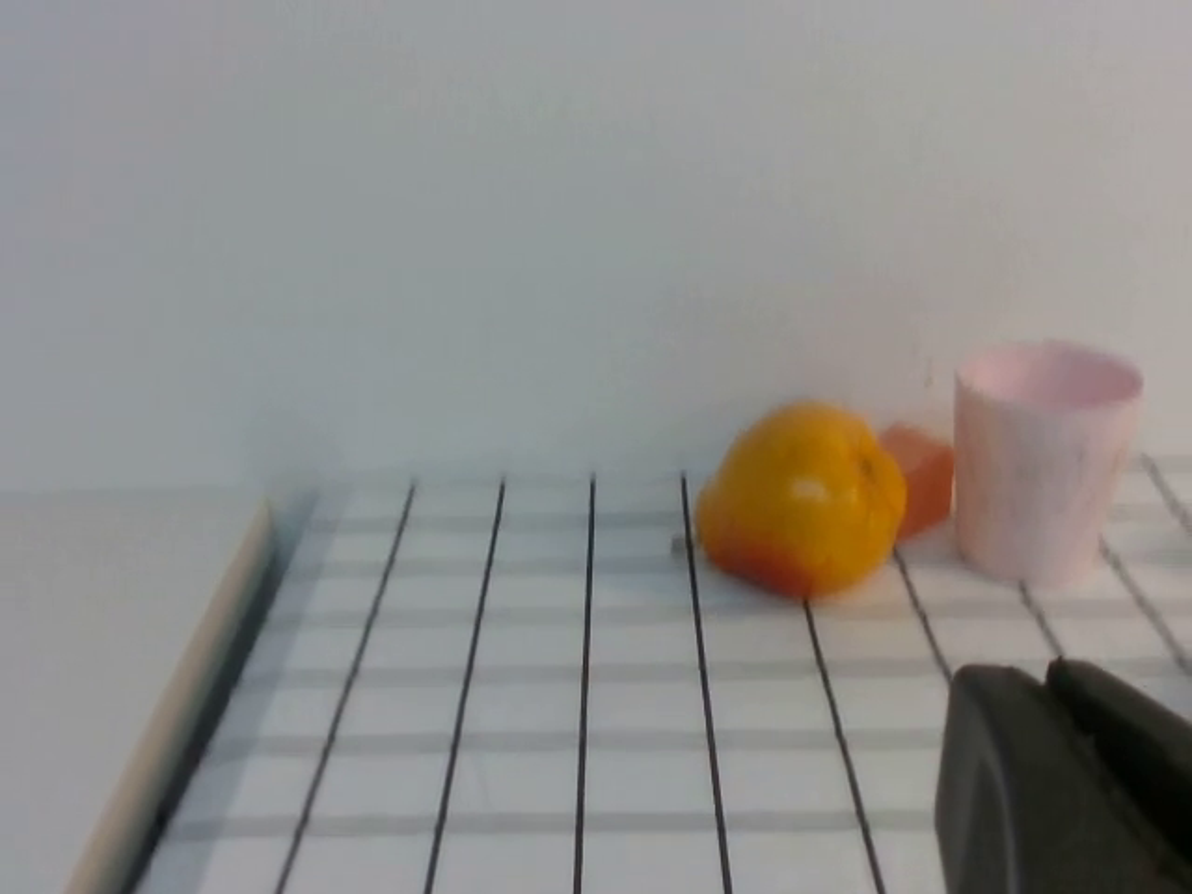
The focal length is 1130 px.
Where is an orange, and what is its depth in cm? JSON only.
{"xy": [799, 498], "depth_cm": 47.5}
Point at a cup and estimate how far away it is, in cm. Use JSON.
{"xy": [1043, 459], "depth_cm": 48.2}
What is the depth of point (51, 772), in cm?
42.5
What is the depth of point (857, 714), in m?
0.440
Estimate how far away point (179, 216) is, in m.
0.553
